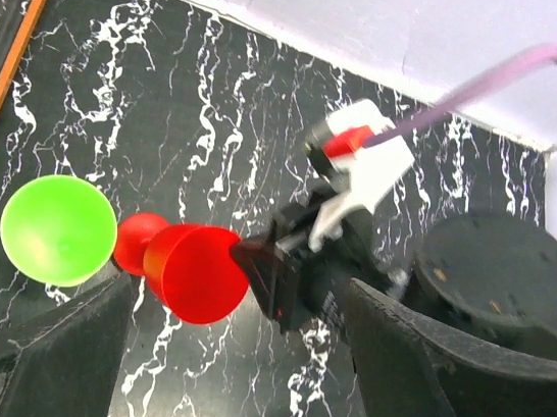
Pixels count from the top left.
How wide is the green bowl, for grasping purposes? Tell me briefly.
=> That'd be about 8.4 cm.
